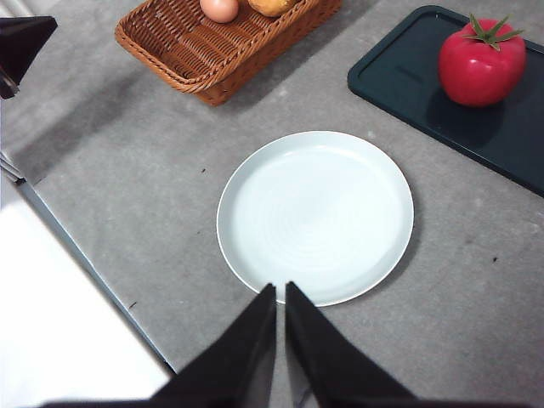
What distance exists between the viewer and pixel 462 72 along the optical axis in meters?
0.355

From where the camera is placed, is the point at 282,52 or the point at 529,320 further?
the point at 282,52

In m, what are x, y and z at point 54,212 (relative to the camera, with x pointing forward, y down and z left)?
(0.444, 0.011, 0.258)

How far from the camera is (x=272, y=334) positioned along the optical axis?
10.3 centimetres

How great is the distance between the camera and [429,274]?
33.0cm

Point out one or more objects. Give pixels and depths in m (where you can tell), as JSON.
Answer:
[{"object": "black tray", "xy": [510, 127], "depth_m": 0.377}, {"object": "glossy red tomato", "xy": [482, 65], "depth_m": 0.344}, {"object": "brown wicker basket", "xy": [171, 69]}, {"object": "pale grey plate", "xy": [256, 246], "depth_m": 0.369}]

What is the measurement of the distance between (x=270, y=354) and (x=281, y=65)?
44.1cm

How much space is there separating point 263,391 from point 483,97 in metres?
0.360

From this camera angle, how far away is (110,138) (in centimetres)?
48.5

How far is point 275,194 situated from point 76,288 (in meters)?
0.224

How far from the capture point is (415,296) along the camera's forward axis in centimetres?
32.3

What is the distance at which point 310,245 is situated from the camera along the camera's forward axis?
0.359 metres

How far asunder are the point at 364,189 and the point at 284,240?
0.305ft

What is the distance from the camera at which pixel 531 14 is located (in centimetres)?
44.7

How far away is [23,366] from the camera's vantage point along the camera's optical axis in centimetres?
36.1

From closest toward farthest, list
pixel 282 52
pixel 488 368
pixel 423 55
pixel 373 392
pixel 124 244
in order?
1. pixel 373 392
2. pixel 488 368
3. pixel 124 244
4. pixel 423 55
5. pixel 282 52

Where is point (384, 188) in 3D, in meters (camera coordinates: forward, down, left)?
(0.370, -0.014, -0.102)

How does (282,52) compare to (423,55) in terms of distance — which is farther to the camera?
(282,52)
